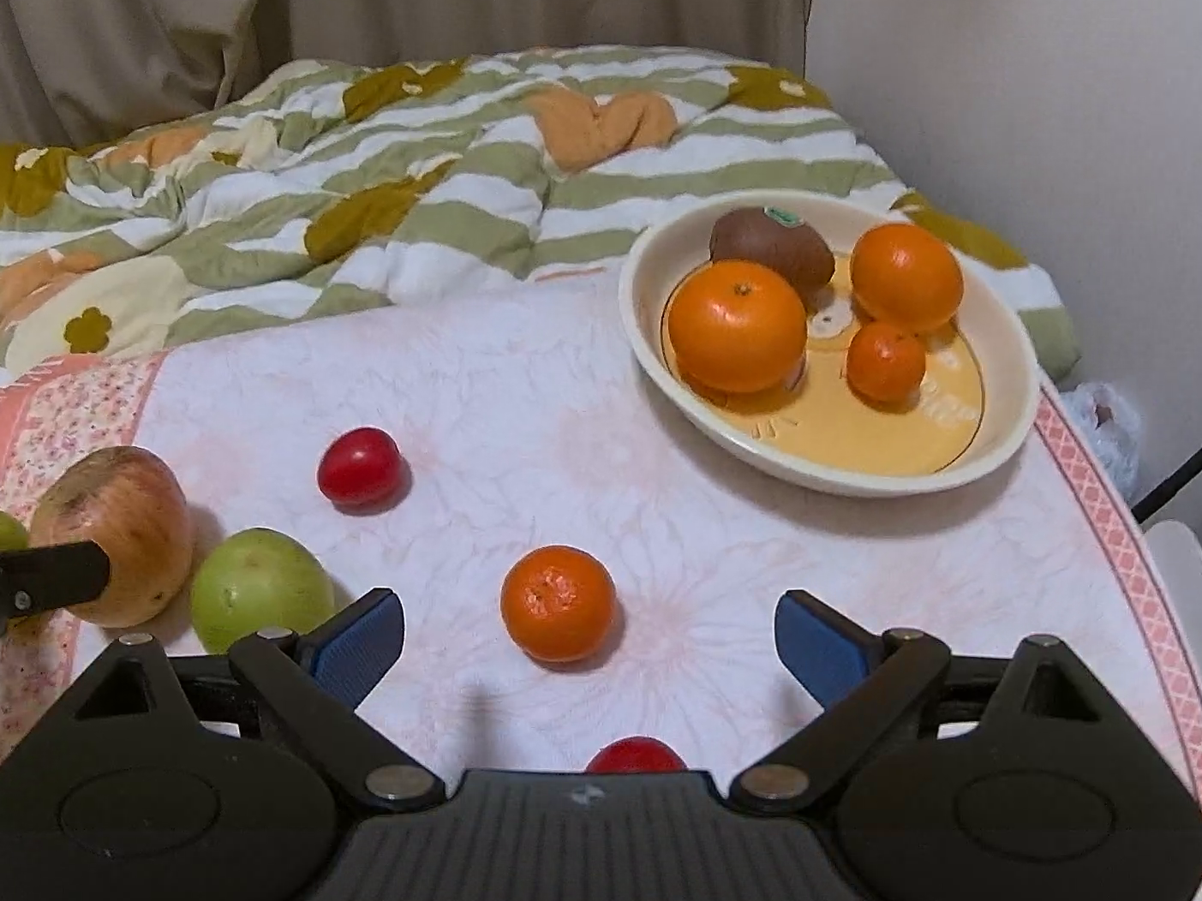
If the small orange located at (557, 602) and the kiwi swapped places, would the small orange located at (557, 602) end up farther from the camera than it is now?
Yes
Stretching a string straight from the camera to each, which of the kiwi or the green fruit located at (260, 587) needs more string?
The kiwi
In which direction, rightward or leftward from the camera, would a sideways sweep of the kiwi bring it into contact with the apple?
Leftward
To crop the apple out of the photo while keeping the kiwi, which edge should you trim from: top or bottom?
Bottom
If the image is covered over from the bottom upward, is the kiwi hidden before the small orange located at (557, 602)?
No
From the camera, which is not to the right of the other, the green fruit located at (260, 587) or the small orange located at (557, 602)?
The green fruit
